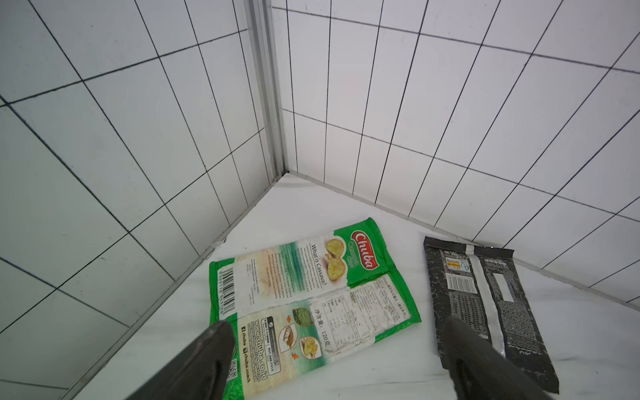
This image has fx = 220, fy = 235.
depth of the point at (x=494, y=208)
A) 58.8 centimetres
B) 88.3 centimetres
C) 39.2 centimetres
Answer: C
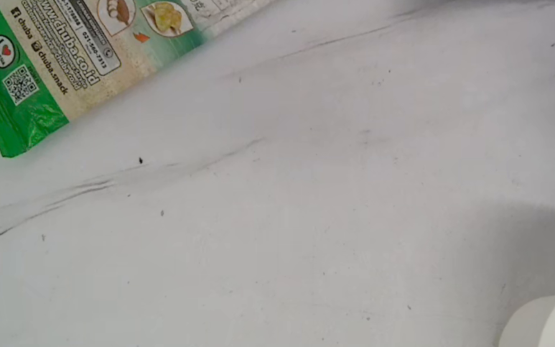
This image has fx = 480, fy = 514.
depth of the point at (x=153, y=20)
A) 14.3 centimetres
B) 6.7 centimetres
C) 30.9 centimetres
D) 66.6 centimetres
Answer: C
